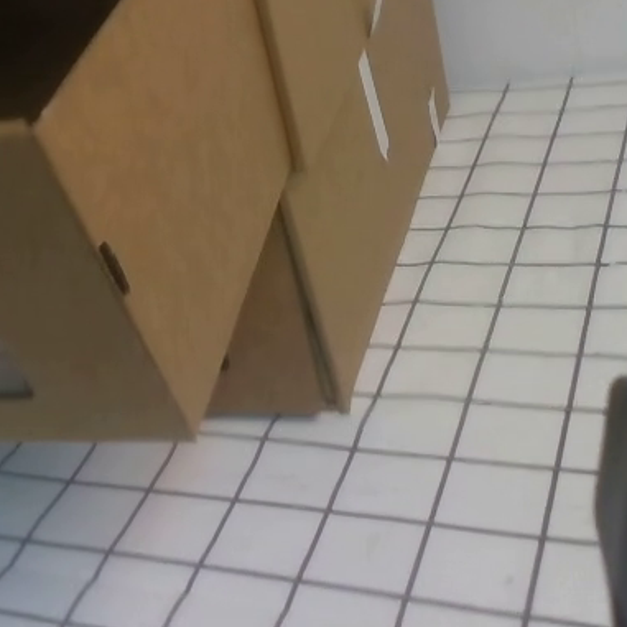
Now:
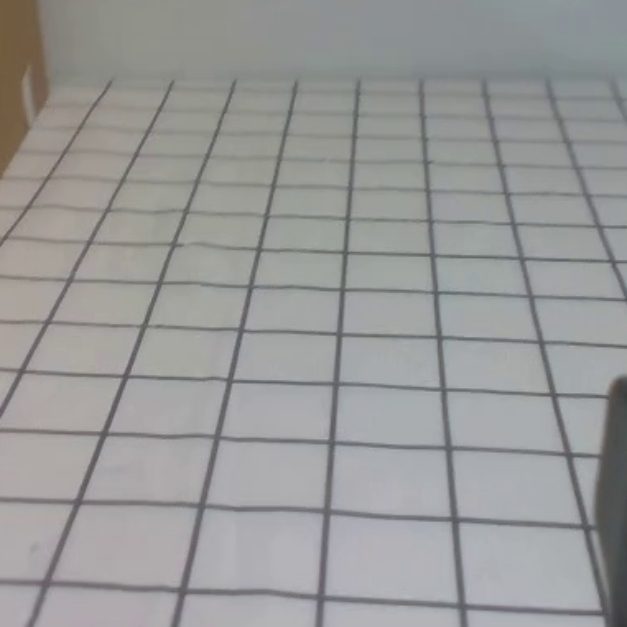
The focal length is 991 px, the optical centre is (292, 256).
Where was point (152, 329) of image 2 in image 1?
[588, 359]
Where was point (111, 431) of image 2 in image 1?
[562, 467]
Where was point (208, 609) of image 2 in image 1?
out of view
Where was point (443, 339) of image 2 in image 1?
out of view
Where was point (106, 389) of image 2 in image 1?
[551, 422]
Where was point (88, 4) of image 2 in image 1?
[486, 13]
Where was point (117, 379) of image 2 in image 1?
[561, 412]
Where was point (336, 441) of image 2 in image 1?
out of view
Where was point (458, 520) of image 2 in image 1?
out of view
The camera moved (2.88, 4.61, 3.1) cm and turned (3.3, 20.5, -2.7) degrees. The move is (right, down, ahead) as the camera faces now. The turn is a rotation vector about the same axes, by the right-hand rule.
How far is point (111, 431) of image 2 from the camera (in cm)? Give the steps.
Same point in image 1: (562, 467)
Lens distortion: small
Without the rotation = (562, 467) rotated by (-3.3, -20.5, 2.7) degrees = (191, 525)
Parallax in y = 525 - 431 = 94 px
Pixels from centre = 525 - 256 = 269 px
Depth = (focal length * move down - pixels from centre * move ahead) / parallax = (991 * 4.61 - 269 * 3.1) / 94 = (4568.51 - 833.9) / 94 = 3734.61 / 94 = 39.7 cm
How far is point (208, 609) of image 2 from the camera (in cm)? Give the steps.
Same point in image 1: out of view, so can't triangulate
Depth by eye ~ 32.8 cm
